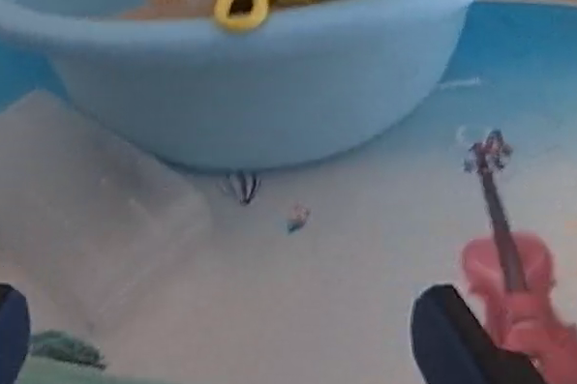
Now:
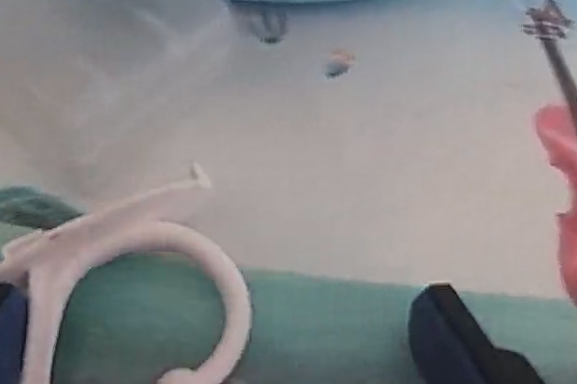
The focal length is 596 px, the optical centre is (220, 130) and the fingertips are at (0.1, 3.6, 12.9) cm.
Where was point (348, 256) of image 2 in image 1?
[295, 379]
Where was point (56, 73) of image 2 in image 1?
[71, 252]
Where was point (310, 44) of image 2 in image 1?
[276, 202]
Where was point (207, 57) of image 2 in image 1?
[185, 233]
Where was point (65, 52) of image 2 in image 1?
[77, 234]
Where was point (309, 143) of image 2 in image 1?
[268, 292]
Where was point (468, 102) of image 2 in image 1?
[404, 243]
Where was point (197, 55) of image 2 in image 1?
[176, 233]
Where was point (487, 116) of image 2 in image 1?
[421, 254]
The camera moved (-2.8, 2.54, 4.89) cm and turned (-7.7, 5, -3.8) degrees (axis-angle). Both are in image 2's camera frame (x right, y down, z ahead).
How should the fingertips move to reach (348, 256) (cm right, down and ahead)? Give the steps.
Match in image 1: (295, 379)
Lens distortion: significant, but it mostly cancels in the depth
With the camera's turn undone = (295, 379) rotated by (7.7, -5, 3.8) degrees = (227, 291)
Shift in x = 227 - 348 = -121 px
Pixels from centre = 227 - 220 = 7 px
Depth = (focal length * move right - pixels from centre * move ahead) / shift = (596 * (-2.8) - 7 * 4.89) / (-121) = (-1668.8 - 34.23) / (-121) = -1703.03 / (-121) = 14.1 cm
Right of the camera: about 3.1 cm
Down from the camera: about 3.1 cm
Offset = (right, down, depth) - fingertips = (3.1, 3.1, 14.1) - (0.1, 3.6, 12.9) = (3.0, -0.5, 1.2) cm
If I closed now, would that point be between the fingertips? maybe
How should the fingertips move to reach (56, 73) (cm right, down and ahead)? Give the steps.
Match in image 1: (71, 252)
Lens distortion: too large to triangulate
Depth by eye: about 13.9 cm
Right of the camera = (x - centre x) * depth / focal length = (56 - 220) * 13.9 / 596 = -3.8 cm
Down from the camera = (y - centre y) * depth / focal length = (73 - 130) * 13.9 / 596 = -1.3 cm
Offset = (right, down, depth) - fingertips = (-3.8, -1.3, 13.9) - (0.1, 3.6, 12.9) = (-3.9, -4.9, 1.0) cm
If I closed now, would that point be between the fingertips? no
